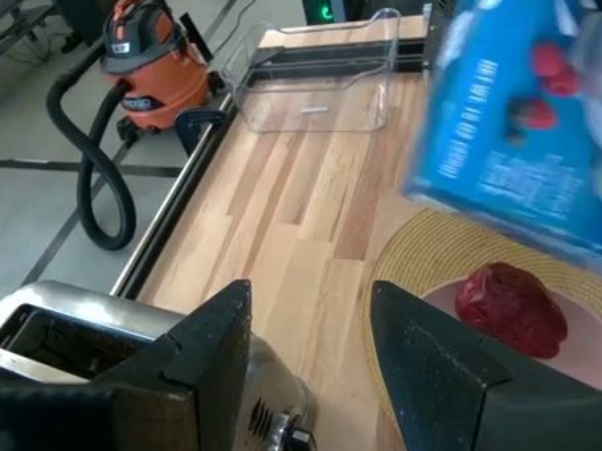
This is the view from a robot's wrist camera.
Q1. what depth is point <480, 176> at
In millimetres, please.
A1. 253 mm

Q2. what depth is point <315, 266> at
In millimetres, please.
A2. 523 mm

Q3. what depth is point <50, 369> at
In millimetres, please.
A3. 278 mm

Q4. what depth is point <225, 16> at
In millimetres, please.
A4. 3142 mm

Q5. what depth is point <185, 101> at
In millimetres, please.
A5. 2255 mm

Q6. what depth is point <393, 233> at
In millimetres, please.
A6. 529 mm

